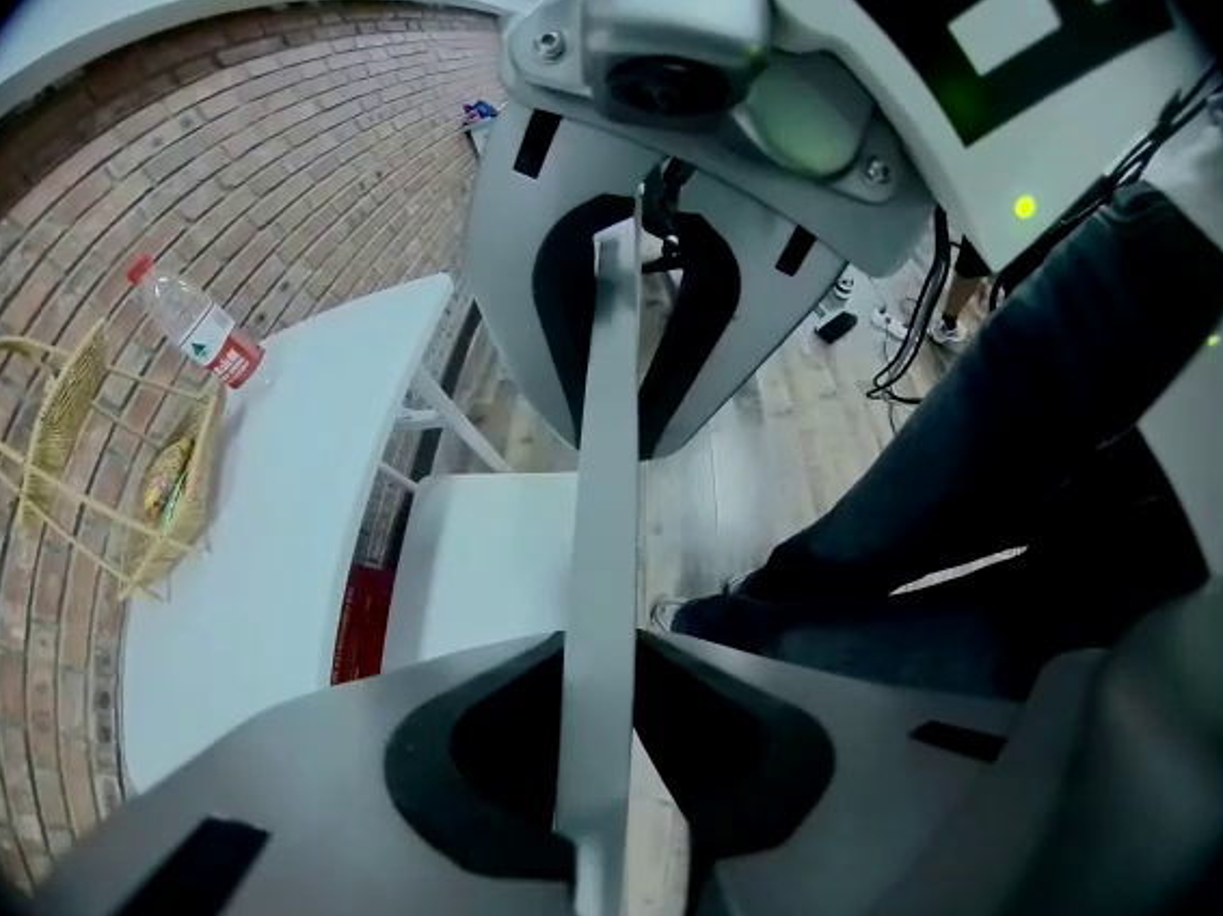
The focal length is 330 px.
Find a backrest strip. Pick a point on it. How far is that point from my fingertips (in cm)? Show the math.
Where the fingertips would meet: at (623, 624), depth ≈ 11.0 cm
Backrest strip: at (610, 454), depth ≈ 9.8 cm
Ahead = object depth − fingertip depth = 9.8 − 11.0 = -1.2 cm
Right of the fingertips ≈ -0.5 cm
Down from the fingertips ≈ -5.9 cm
Straight-line distance = √(ahead² + right² + down²) = √((-1.2)² + (-0.5)² + (-5.9)²) = 6.0 cm
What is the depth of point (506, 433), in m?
1.14
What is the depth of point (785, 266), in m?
0.07
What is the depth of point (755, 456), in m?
0.96
